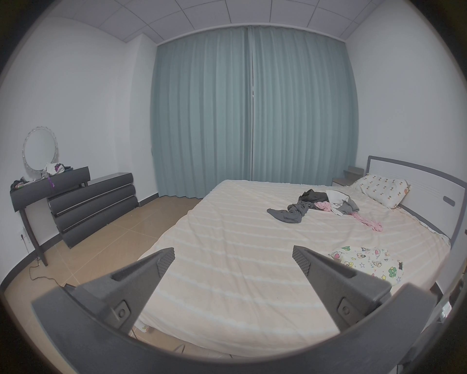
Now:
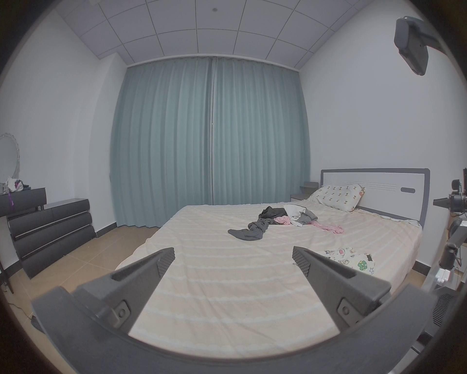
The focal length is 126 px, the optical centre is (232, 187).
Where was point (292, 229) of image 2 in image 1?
[332, 217]
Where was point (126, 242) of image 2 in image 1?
[167, 211]
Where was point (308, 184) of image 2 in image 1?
[353, 169]
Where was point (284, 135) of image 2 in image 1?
[331, 112]
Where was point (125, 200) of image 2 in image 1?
[167, 173]
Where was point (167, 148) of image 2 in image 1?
[207, 123]
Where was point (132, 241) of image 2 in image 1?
[173, 210]
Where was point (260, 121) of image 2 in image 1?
[305, 94]
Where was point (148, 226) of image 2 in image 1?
[188, 197]
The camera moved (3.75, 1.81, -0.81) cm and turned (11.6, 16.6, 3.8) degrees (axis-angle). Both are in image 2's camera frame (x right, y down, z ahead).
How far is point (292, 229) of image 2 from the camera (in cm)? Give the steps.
In image 1: (332, 217)
Lens distortion: too large to triangulate
Depth ≈ 77.9 cm
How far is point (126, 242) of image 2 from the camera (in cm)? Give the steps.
In image 1: (167, 211)
Lens distortion: too large to triangulate
Depth ≈ 120.8 cm
